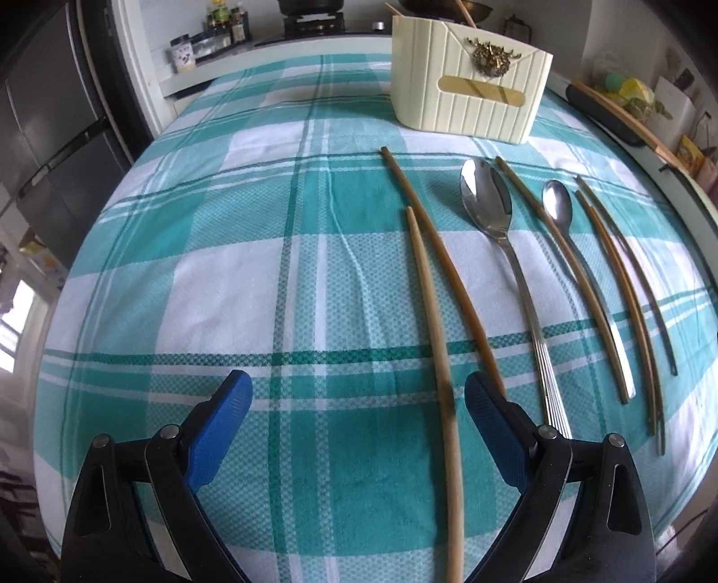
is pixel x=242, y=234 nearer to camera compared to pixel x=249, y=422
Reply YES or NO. NO.
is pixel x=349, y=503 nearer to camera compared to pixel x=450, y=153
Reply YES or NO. YES.
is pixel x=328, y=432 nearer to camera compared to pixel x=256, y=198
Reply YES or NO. YES.
